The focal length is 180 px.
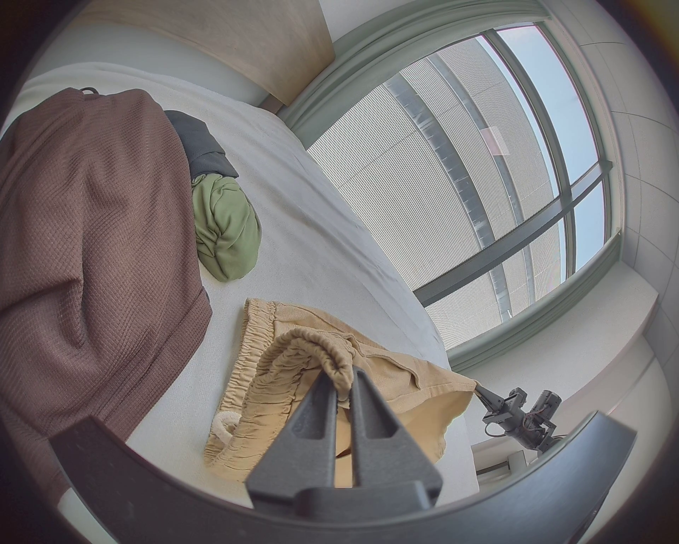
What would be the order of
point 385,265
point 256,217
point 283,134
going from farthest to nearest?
point 385,265
point 283,134
point 256,217

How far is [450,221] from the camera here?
1.14 meters

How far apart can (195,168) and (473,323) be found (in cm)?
196.7

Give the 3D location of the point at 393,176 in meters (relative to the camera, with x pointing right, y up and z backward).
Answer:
(0.332, 0.591, -1.033)

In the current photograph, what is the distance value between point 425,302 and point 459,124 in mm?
1271

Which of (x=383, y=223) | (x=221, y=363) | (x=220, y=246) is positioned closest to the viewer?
(x=221, y=363)

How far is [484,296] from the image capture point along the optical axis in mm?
1287

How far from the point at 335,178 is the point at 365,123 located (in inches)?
15.07

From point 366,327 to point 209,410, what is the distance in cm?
31.7

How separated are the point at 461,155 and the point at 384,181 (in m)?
0.55

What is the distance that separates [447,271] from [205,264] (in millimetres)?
1552

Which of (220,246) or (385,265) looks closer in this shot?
(220,246)

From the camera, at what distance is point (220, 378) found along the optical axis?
0.410ft

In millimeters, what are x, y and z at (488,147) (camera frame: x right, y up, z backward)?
(981, 823, -848)

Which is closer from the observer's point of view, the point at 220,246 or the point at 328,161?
the point at 220,246

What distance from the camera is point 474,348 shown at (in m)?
1.40

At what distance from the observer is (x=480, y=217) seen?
43.06 inches

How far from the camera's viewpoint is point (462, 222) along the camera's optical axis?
1132 mm

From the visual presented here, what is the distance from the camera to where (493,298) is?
1.28 metres

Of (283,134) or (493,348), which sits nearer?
(283,134)

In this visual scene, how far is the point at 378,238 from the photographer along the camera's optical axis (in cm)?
125.3

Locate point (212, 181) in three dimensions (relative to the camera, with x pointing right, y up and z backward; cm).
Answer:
(-14.1, 10.1, -16.7)

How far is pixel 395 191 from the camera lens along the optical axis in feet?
3.54
